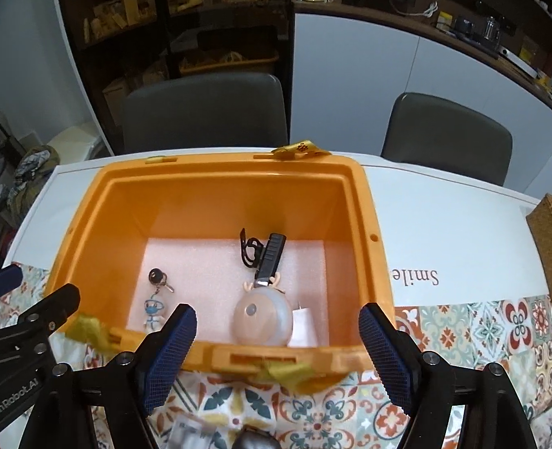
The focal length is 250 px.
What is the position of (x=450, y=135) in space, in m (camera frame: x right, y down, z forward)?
(0.371, -0.199, 0.423)

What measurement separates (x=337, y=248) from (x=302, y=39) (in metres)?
0.66

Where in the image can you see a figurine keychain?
(155, 294)

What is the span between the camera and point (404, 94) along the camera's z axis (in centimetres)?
39.6

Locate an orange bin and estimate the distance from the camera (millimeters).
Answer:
[371, 254], 178 millimeters

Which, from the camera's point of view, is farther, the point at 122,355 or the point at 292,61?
the point at 292,61

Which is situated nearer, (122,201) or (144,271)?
(122,201)

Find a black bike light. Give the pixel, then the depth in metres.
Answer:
[269, 255], 0.293 metres

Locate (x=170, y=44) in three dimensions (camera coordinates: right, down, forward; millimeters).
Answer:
(-560, -977, 1010)

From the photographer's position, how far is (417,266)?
0.33 meters

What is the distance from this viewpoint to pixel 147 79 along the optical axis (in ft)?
2.75

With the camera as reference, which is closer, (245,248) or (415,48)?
(245,248)

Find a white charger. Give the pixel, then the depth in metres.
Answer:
(303, 325), 0.250 metres

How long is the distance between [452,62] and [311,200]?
32.83 inches

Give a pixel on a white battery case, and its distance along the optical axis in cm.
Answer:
[188,443], 19.0 cm

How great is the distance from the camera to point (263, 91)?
1.519ft

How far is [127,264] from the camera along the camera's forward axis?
0.28 meters

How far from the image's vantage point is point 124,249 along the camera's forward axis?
0.28m

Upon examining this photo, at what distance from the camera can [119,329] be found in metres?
0.14

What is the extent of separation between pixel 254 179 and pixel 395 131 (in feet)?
1.12

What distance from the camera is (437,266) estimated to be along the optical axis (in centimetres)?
32.8

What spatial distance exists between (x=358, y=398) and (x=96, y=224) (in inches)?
13.92
